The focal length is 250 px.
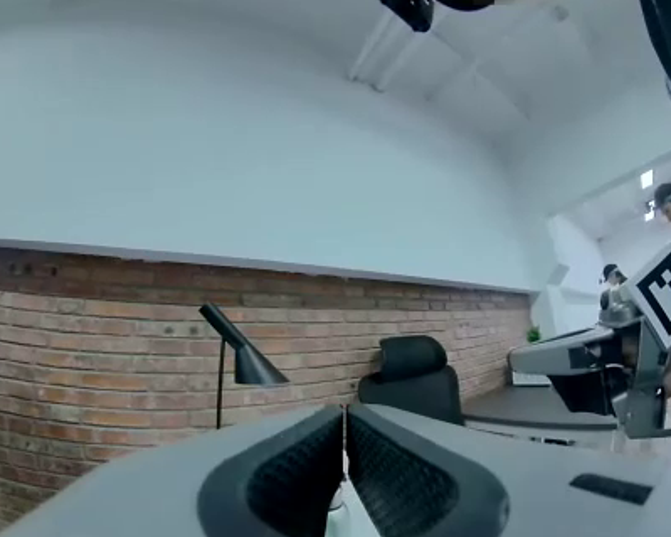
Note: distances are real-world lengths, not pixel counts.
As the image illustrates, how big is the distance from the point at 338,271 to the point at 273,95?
0.957 metres

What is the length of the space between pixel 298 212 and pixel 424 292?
818mm

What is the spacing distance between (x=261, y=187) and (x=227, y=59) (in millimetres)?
856

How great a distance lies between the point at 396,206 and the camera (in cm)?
125.2

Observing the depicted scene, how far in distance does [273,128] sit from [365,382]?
116.7 centimetres

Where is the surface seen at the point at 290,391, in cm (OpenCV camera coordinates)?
(-17.2, 45.7, 87.6)

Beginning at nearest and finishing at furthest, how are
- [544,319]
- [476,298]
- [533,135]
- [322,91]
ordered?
1. [322,91]
2. [476,298]
3. [544,319]
4. [533,135]

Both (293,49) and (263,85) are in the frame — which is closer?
(263,85)

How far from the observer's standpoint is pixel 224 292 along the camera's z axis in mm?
892

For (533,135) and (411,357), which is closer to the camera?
(411,357)

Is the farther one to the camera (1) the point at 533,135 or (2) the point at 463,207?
(1) the point at 533,135

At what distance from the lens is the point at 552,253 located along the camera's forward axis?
1.842 metres

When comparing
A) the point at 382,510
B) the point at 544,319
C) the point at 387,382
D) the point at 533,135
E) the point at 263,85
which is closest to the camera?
the point at 382,510

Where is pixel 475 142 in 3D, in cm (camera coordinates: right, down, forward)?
(131.8, -122.3, 210.4)

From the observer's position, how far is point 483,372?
1397 millimetres

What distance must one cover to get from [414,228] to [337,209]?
1.461 feet

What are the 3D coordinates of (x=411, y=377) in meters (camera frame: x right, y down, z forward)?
(0.327, 0.473, 1.010)

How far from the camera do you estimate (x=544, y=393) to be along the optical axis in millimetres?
1055

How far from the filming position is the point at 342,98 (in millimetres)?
1371

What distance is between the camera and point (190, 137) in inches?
34.28

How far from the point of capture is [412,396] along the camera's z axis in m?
0.965

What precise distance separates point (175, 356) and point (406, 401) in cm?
89.3

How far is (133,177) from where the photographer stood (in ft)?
2.393
